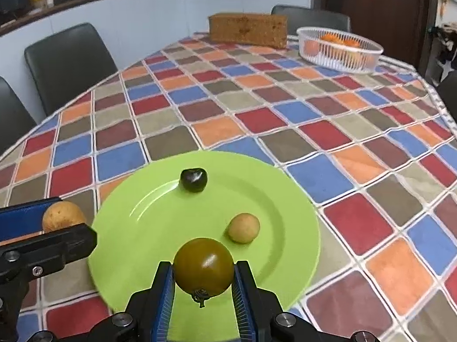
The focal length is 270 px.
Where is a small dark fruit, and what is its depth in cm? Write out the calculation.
Location: (194, 179)
Edges: (180, 180), (207, 180)
Size in pixels = 207 - 180 = 27 px
True size ~ 3.0 cm
Distance from the camera = focal length * true size / size in pixels = 270 * 3.0 / 27 = 30.0 cm
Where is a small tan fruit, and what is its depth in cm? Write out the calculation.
Location: (243, 228)
Edges: (236, 243), (251, 213)
Size in pixels = sqrt((251 - 236)**2 + (243 - 213)**2) = 34 px
True size ~ 2.9 cm
Distance from the camera = focal length * true size / size in pixels = 270 * 2.9 / 34 = 23.0 cm
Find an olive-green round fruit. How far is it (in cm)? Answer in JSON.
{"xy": [204, 267], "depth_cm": 11.1}
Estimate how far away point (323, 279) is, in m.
0.216
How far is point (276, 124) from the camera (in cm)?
39.9
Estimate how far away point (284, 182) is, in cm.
27.9
